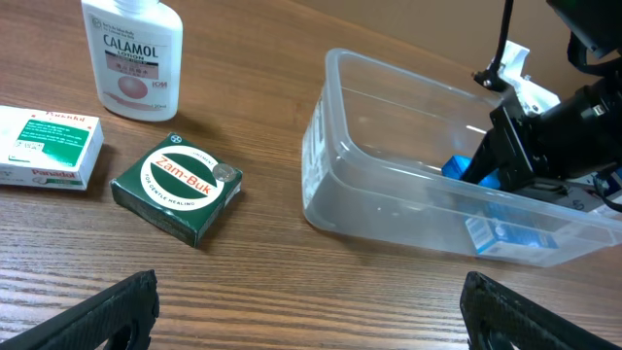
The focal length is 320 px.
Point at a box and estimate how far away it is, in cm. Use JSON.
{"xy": [51, 140], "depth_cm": 20.0}
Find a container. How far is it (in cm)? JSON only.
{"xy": [396, 121], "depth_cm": 33.0}
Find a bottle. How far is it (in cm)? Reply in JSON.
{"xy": [134, 27], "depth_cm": 20.7}
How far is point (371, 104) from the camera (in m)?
0.309
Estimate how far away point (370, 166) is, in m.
0.200
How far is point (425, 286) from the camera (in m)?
0.272
